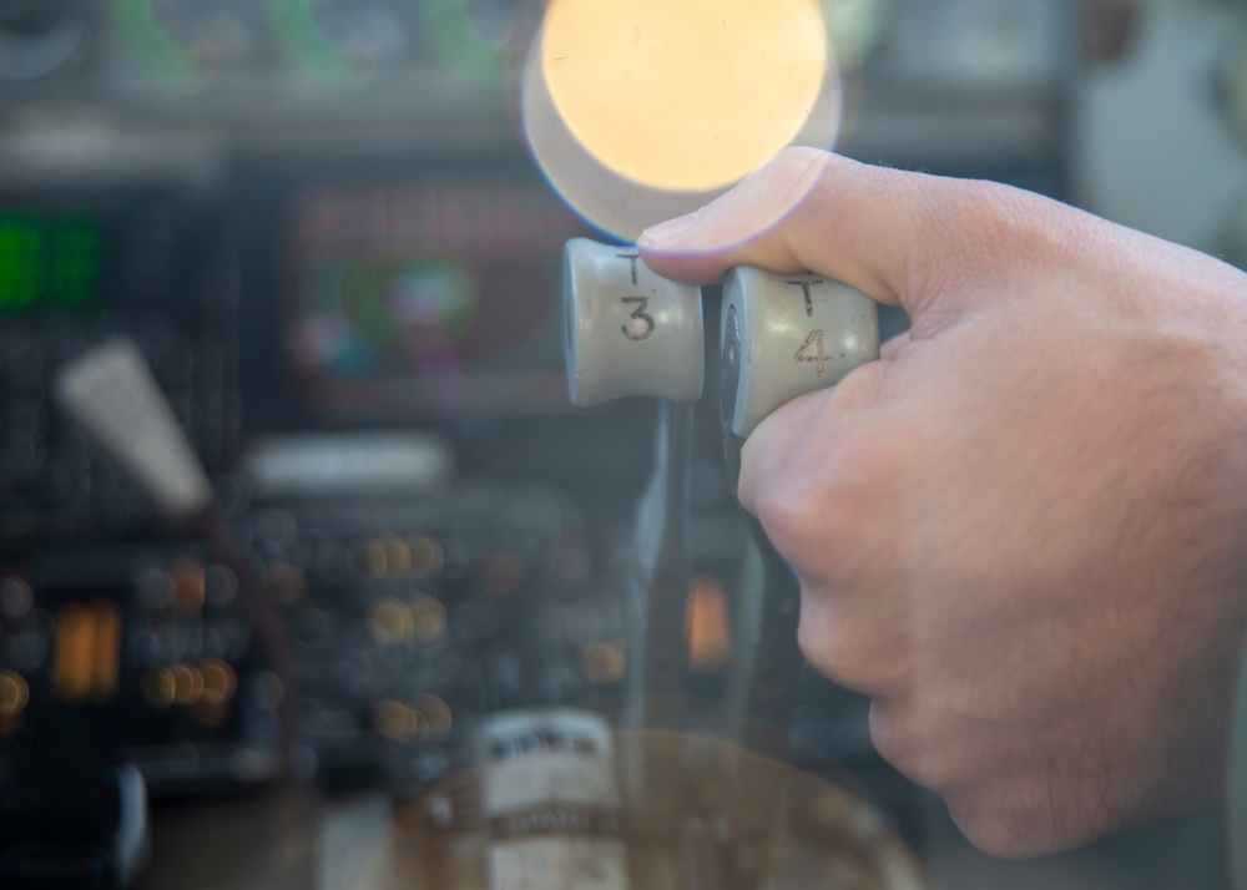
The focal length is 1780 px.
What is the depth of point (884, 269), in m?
0.44
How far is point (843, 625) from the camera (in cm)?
44.1
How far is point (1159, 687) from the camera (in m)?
0.45
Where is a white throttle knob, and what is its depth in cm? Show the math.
Position in the image: (629, 328)
Edge pixels: (569, 241), (678, 400)
Size in the image = √((678 − 569)² + (400 − 241)²) = 193 px
Physical size ≈ 4.7 cm
Distance from the camera = focal length × physical size / size in the image = 1780 × 4.7 / 193 = 43.3 cm
